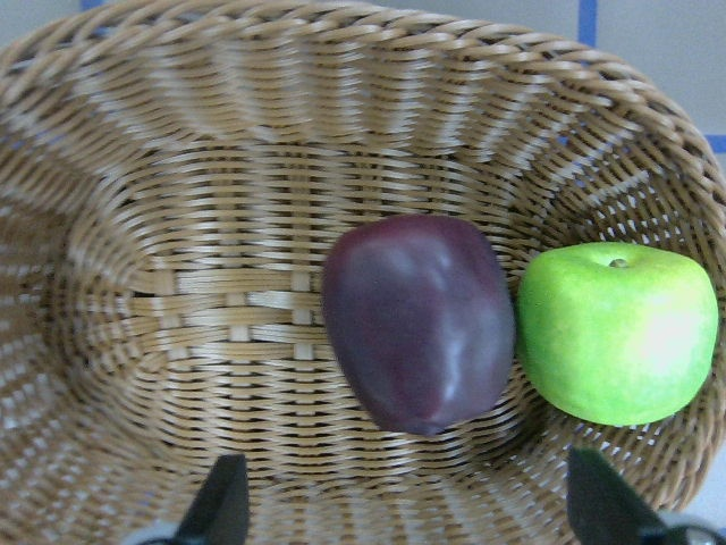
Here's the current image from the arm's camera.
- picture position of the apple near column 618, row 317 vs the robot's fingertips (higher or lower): higher
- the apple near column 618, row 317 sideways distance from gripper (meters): right: 0.085
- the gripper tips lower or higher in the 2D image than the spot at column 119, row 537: higher
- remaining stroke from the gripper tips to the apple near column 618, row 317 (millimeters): 45
